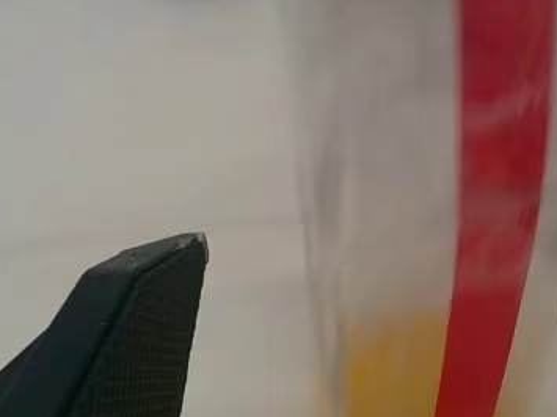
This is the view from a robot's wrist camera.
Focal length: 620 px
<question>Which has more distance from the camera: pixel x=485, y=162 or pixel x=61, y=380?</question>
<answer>Pixel x=485, y=162 is further.</answer>
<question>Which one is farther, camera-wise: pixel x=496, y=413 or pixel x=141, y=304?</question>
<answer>That would be pixel x=496, y=413.</answer>
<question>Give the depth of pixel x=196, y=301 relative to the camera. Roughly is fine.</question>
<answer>10cm or so.</answer>
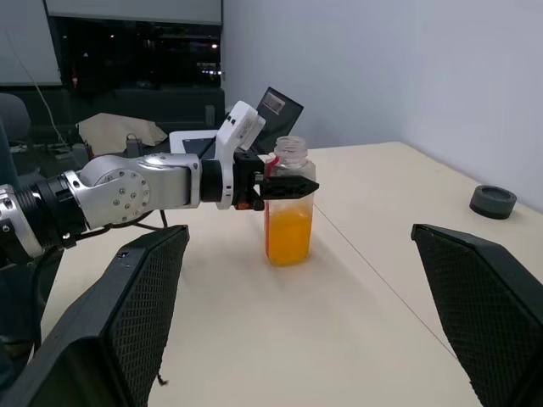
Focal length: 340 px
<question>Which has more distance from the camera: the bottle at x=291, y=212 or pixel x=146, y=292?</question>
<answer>The bottle at x=291, y=212 is further.</answer>
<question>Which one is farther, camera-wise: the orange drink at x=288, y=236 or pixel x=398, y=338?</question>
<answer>That would be the orange drink at x=288, y=236.</answer>
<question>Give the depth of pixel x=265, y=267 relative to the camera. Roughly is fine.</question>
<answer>42cm or so.</answer>
